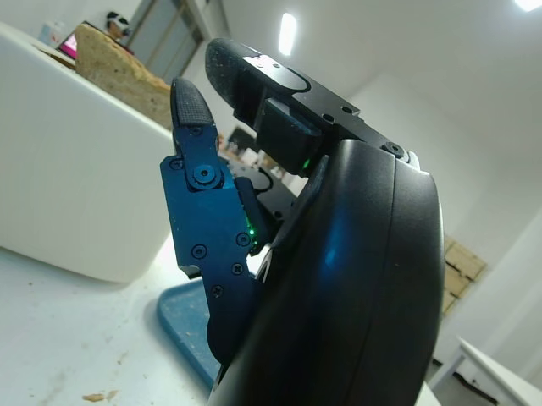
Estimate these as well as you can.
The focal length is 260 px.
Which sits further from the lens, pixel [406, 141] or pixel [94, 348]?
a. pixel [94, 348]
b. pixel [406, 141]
b
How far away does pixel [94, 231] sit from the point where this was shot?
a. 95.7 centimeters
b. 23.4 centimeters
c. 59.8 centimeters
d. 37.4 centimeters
b
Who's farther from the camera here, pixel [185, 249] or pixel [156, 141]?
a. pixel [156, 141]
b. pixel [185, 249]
a
